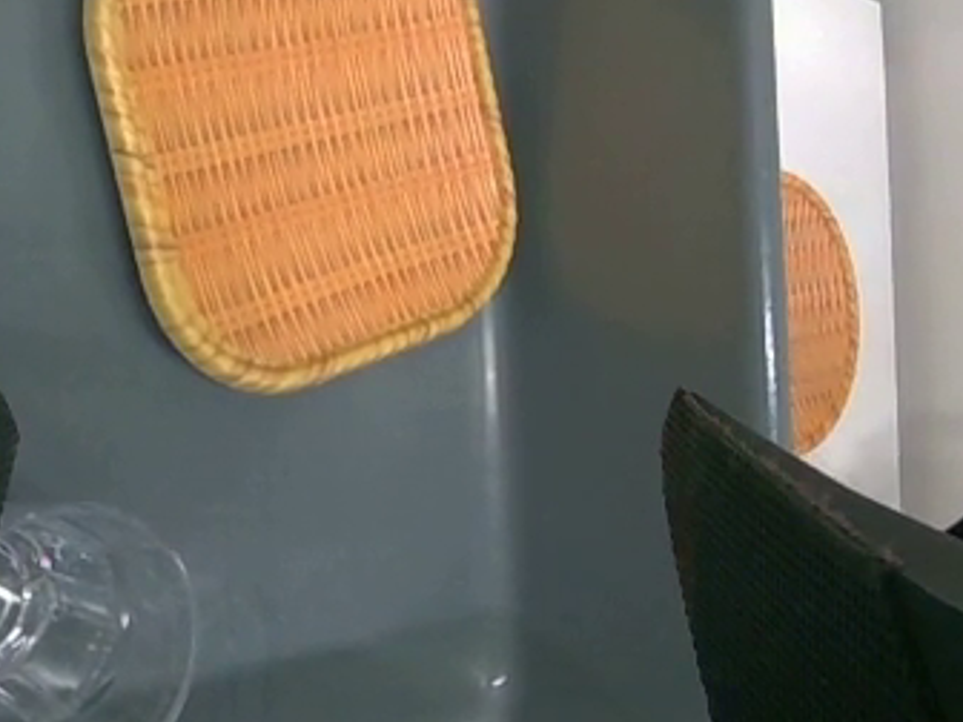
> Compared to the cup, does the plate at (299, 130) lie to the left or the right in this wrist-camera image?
right
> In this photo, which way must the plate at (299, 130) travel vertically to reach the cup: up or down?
down
